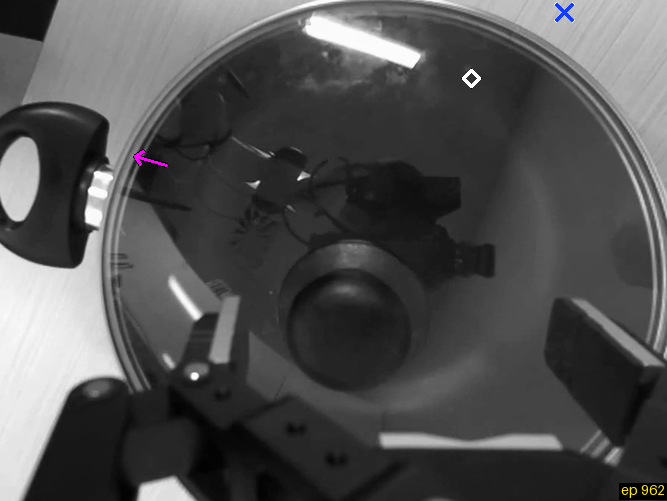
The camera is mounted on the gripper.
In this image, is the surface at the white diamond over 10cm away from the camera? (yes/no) Yes
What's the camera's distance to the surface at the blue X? Around 30.9cm.
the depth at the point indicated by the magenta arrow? The point indicated by the magenta arrow sits about 24.9cm away.
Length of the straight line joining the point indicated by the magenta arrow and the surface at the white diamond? That's roughly 15.1cm.
